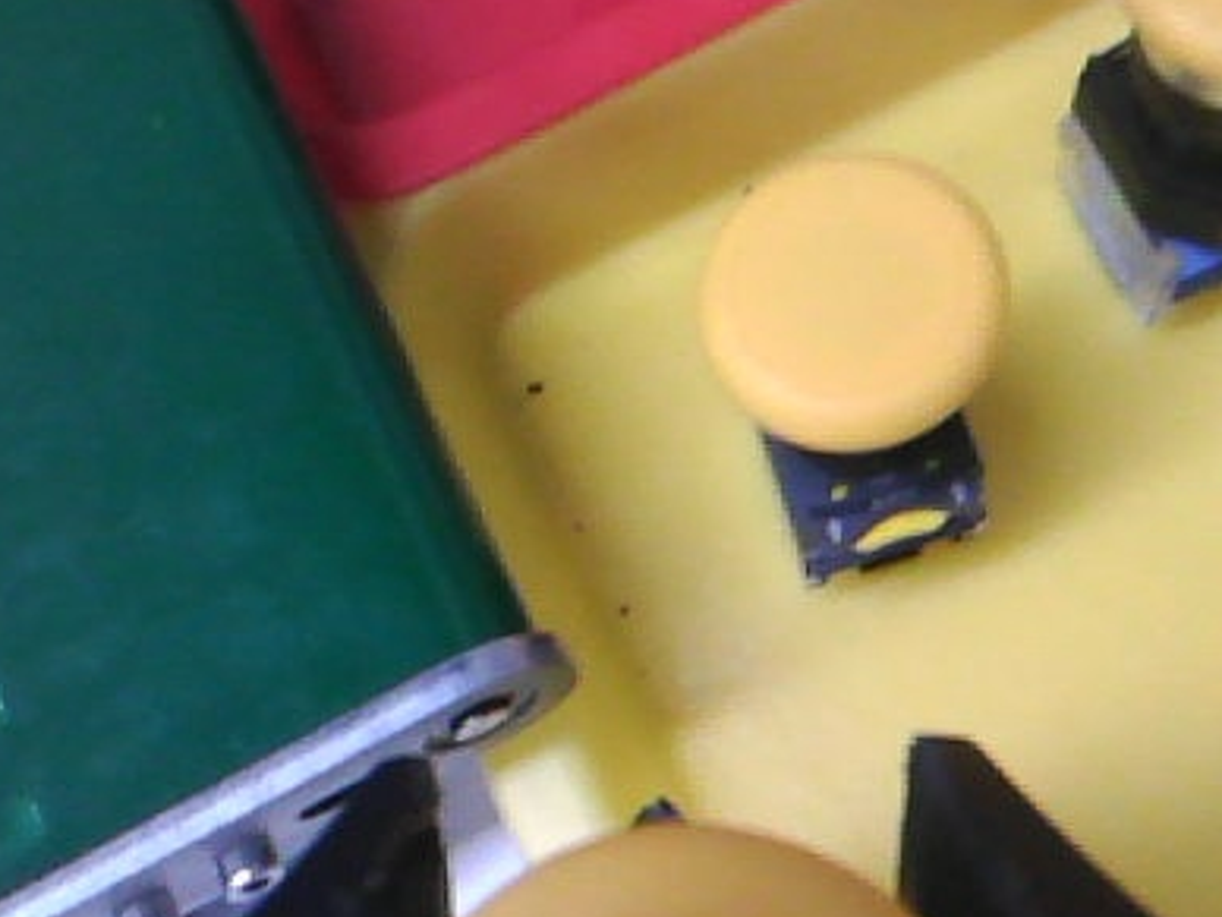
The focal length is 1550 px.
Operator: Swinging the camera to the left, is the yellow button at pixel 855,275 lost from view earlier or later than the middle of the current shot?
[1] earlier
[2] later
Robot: [1]
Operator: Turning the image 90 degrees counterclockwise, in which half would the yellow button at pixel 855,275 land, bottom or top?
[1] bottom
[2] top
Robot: [2]
